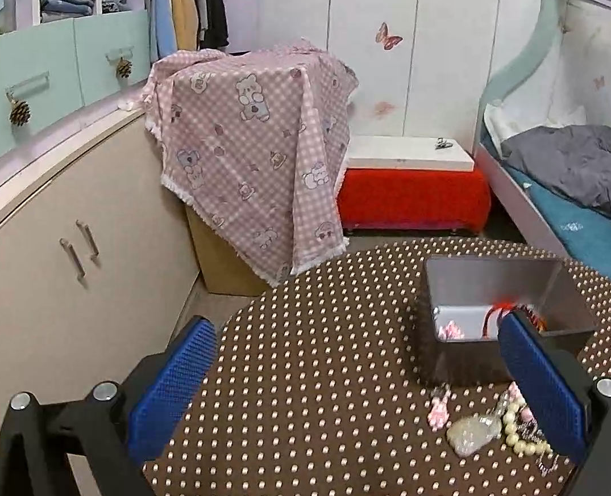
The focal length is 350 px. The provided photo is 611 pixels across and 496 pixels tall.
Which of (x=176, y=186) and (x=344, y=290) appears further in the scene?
(x=176, y=186)

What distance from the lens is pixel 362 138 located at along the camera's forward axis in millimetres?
1583

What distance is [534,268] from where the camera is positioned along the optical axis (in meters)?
0.277

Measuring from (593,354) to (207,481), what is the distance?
355mm

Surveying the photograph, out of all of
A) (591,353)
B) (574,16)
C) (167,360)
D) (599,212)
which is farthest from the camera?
(574,16)

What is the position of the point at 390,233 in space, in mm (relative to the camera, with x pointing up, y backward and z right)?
(66, -1586, 392)

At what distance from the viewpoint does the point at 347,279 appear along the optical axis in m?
0.368

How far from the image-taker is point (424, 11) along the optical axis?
122.5cm

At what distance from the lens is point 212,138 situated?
949mm

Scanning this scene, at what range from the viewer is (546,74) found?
1272mm

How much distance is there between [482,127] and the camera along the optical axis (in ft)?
4.761

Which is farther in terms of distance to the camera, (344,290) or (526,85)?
(526,85)

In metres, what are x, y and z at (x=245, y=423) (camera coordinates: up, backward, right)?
(-0.135, -0.244, -0.050)

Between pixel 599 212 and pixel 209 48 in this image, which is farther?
pixel 209 48

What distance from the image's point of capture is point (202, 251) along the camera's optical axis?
122.4 cm

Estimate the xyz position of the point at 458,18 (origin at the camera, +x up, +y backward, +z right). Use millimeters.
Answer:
(1031, -1216, 656)

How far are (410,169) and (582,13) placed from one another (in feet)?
4.191

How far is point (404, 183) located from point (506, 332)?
136.2 cm

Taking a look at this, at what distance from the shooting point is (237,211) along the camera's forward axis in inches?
41.69

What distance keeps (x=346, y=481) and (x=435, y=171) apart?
134.5 cm

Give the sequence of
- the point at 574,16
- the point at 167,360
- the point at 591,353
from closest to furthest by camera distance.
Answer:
the point at 167,360 → the point at 591,353 → the point at 574,16

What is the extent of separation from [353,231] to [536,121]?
1091mm

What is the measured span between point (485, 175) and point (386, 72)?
675 mm
